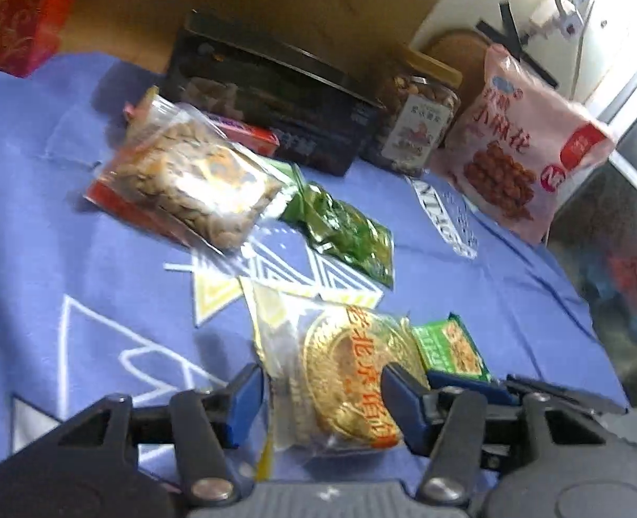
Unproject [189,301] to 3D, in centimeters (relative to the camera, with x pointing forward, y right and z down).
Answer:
(18.7, -6.4, 2.1)

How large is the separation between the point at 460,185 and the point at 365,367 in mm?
453

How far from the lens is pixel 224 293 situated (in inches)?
8.02

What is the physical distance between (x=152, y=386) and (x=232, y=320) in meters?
0.058

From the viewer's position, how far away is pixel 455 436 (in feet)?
0.242

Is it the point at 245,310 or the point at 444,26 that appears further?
the point at 444,26

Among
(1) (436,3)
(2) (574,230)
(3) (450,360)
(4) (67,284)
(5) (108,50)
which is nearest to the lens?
(4) (67,284)

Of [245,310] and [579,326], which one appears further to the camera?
[579,326]

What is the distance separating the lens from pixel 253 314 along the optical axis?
204mm

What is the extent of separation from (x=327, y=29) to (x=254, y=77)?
0.669 feet

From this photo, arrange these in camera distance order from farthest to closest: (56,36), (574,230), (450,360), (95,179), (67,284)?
(574,230)
(56,36)
(450,360)
(95,179)
(67,284)

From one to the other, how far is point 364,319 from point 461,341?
0.099 meters

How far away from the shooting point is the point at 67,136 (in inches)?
8.56

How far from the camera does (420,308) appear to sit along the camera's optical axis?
28.6 centimetres

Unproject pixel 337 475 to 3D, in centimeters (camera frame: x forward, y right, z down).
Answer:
(15.8, 0.8, 9.7)

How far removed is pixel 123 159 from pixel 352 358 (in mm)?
168

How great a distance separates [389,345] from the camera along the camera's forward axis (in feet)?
0.602

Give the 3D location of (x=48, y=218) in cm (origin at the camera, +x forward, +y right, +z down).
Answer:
(17.0, -14.2, -2.3)

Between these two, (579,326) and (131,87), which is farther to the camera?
(579,326)

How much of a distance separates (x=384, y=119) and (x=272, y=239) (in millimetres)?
273

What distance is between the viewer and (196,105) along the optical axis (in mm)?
294

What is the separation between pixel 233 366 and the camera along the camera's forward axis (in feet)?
0.573

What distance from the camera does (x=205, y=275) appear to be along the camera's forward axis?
8.06 inches
